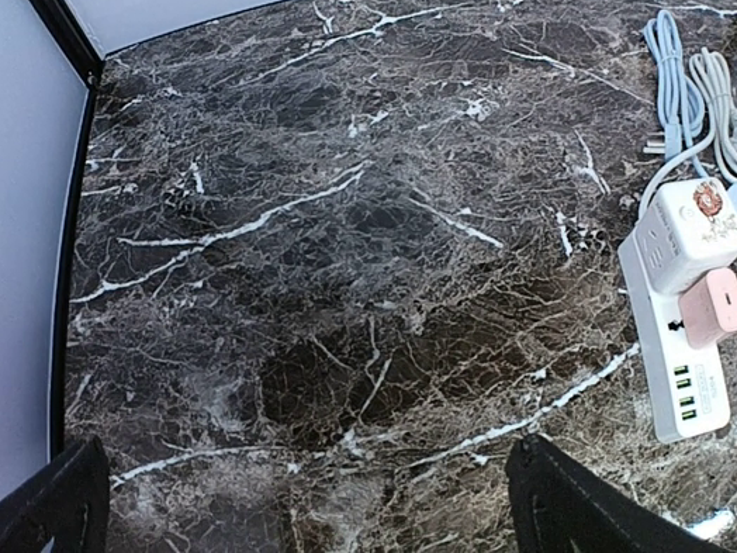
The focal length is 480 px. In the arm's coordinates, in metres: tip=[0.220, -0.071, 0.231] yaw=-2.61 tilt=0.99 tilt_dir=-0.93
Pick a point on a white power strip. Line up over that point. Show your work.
White power strip: at (685, 377)
Spot straight below the gripper: (368, 480)
Gap right in the picture ≈ 0.220 m
Gap up in the picture ≈ 0.031 m
Picture right, in the arm's axes = (cos(yaw), sin(yaw)) = (cos(-2.61), sin(-2.61)) = (-0.862, -0.507)
Picture up, in the arm's axes = (-sin(yaw), cos(yaw)) = (0.507, -0.862)
Move = gap right * picture right + gap up * picture up = 0.220 * (-0.862, -0.507) + 0.031 * (0.507, -0.862) = (-0.174, -0.138) m
Target = tip + move = (0.220, -0.071) + (-0.174, -0.138) = (0.046, -0.209) m
Length of the move = sqrt((-0.174)^2 + (-0.138)^2) = 0.222 m
Lined up to begin with (within 0.02 m)? 0.222 >= 0.02, so no
